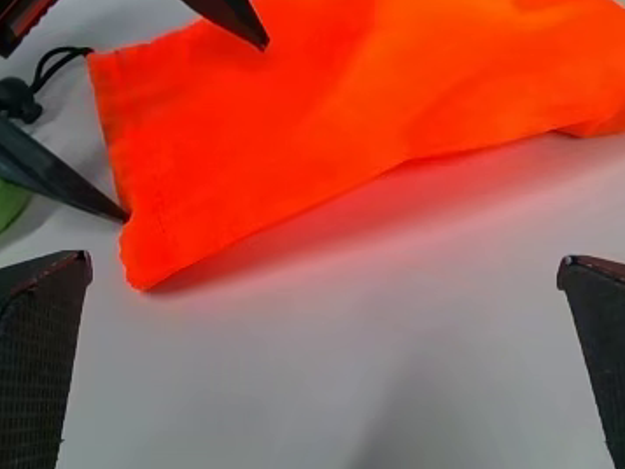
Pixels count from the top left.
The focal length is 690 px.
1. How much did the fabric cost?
I can't tell its price from a photo.
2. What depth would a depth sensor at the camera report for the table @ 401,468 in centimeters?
I'd estimate 14.9 centimeters.
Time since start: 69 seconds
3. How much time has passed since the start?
69 seconds
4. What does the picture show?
A bright orange piece of fabric lies on a plain pale grey surface, with dark gripper parts at the edges of the view.
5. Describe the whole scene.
A vivid orange cloth stretches across the top of a smooth, light grey surface, casting a reddish glow below it. Dark pointed pieces and a black cord reach in at the upper left, near a bit of green at the left edge. Black textured gripper fingers show at the lower left and right.
